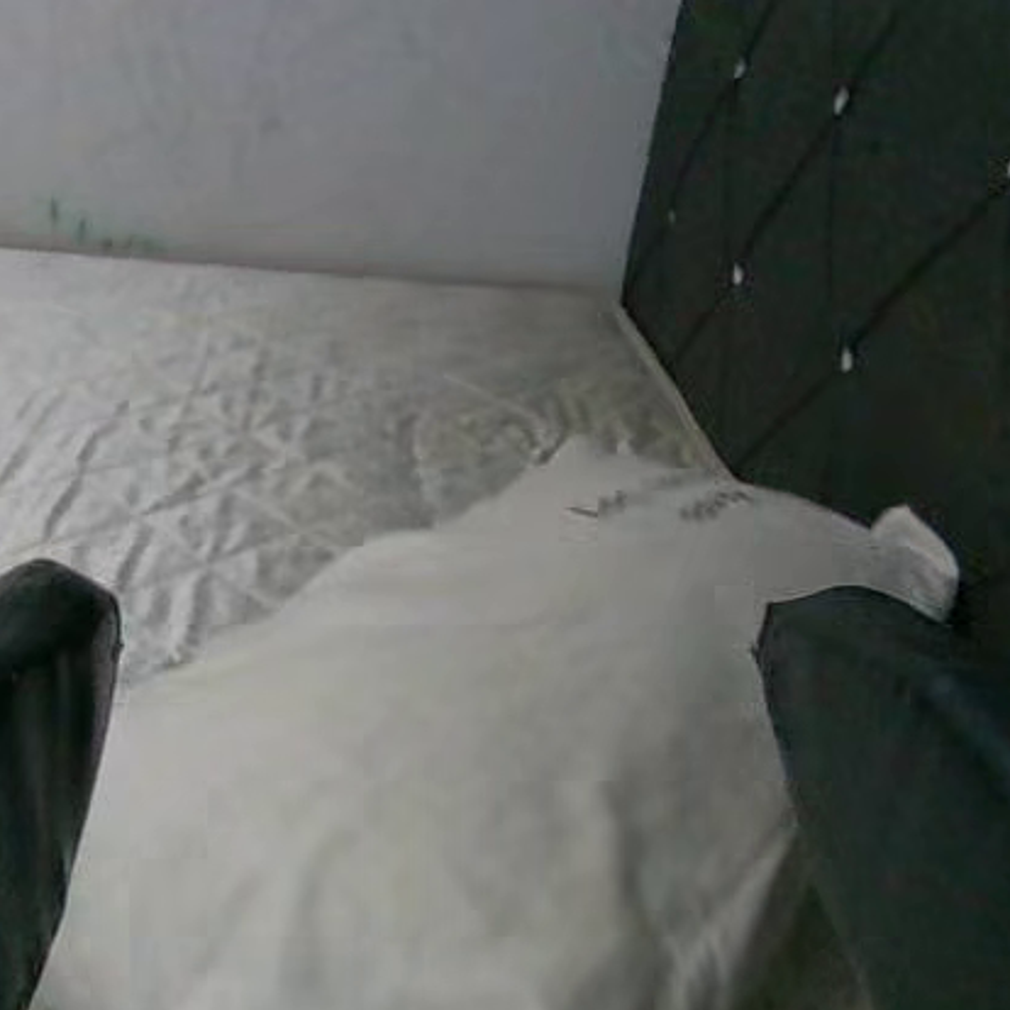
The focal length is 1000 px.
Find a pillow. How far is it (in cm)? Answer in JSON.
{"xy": [430, 896], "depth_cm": 37.4}
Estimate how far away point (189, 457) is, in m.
0.958
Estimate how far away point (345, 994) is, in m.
0.352
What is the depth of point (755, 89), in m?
1.014
